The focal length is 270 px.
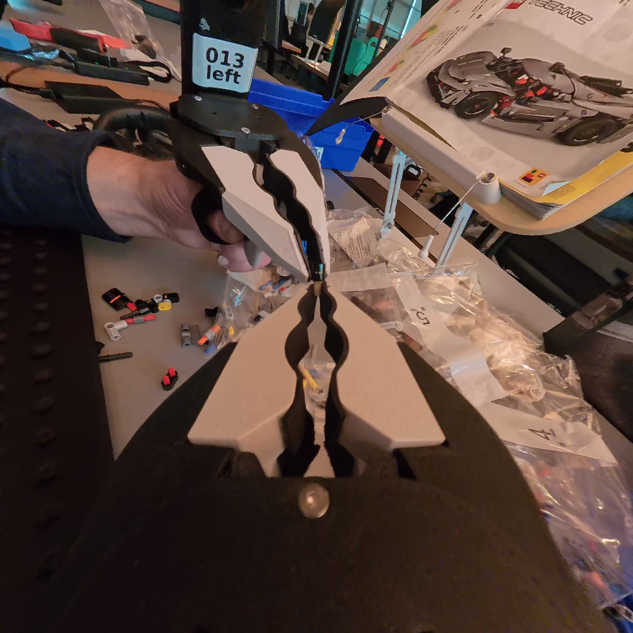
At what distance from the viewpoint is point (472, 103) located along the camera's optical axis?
0.979 ft

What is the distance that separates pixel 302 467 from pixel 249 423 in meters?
0.168

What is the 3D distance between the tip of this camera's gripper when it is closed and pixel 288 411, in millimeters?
92

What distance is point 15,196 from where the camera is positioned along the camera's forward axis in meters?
0.226

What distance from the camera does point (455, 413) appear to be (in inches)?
2.76

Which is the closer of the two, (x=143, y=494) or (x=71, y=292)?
(x=143, y=494)

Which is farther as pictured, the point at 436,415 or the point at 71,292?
the point at 71,292

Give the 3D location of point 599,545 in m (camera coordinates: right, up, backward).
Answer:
(0.223, -0.181, -0.210)

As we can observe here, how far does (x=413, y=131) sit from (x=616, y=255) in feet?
3.558

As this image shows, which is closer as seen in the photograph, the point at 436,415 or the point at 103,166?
the point at 436,415

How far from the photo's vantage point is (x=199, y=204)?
0.169m

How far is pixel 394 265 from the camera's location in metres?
0.407

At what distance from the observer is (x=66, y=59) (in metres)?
0.515

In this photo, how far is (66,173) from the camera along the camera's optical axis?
22.6 cm

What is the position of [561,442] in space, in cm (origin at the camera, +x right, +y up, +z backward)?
(24.6, -12.7, -26.6)

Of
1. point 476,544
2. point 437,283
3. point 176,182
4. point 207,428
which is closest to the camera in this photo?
point 476,544

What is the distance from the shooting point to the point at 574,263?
0.997 meters

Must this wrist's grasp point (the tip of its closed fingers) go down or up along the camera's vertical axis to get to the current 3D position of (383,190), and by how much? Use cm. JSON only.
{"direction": "up", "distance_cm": 30.4}

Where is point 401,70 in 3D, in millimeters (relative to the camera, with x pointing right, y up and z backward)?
(130, 375, -405)

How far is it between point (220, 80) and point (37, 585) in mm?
301

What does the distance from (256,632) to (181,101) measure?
240mm

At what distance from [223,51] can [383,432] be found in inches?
9.12

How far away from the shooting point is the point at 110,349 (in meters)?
0.228

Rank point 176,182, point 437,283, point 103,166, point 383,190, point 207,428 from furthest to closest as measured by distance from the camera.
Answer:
point 383,190 > point 437,283 > point 103,166 > point 176,182 > point 207,428

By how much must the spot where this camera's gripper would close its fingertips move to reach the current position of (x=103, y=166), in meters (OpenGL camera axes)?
(-0.185, 0.114, -0.077)

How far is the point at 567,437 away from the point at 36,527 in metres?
0.422

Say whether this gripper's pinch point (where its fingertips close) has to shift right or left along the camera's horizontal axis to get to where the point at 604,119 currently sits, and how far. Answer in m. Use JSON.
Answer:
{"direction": "right", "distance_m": 0.254}
